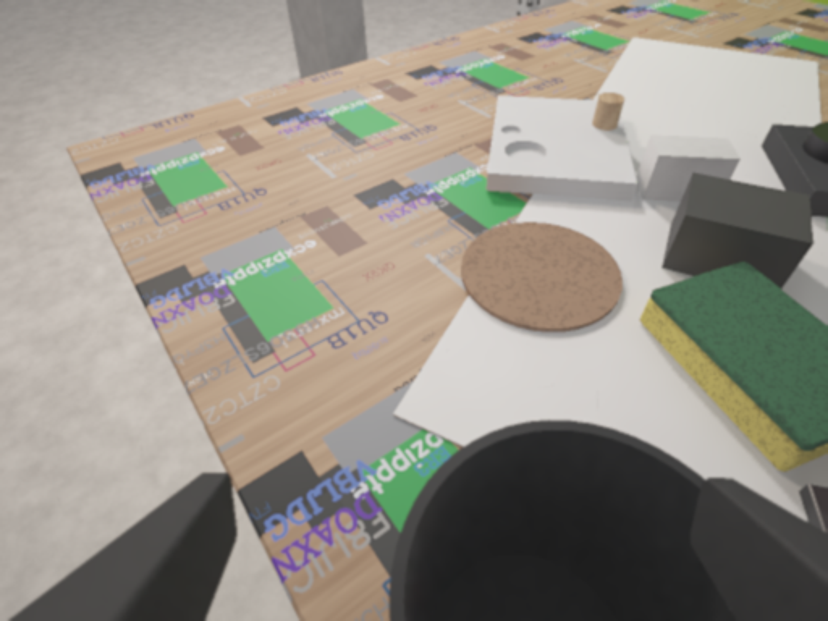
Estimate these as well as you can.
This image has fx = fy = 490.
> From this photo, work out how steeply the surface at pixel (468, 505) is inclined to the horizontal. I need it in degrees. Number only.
89
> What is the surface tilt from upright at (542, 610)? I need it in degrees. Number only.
90
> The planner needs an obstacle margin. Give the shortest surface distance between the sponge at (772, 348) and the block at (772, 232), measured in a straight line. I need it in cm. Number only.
0.8
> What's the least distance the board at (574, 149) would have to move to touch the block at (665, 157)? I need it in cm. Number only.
0.7
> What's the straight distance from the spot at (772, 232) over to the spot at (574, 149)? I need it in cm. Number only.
16.9
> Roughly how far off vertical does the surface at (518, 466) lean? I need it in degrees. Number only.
0
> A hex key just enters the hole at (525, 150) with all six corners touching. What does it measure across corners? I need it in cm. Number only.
3.5
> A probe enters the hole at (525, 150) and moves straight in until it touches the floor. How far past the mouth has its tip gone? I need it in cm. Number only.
0.6
